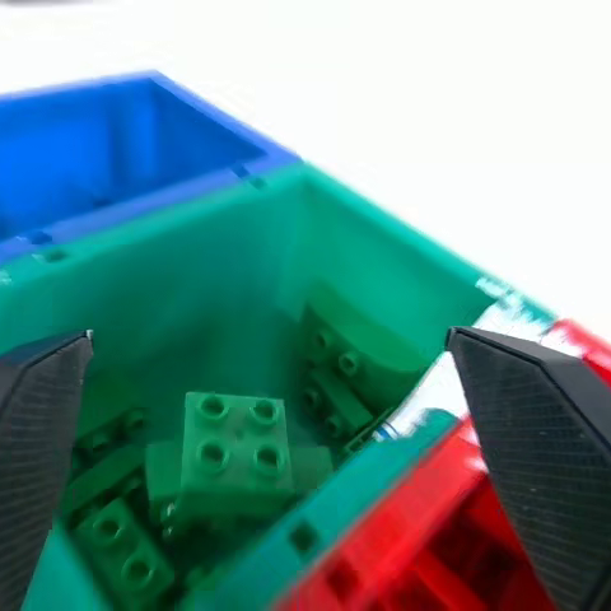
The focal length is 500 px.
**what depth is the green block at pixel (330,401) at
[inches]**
7.7

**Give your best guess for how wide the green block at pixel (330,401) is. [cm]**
1.7

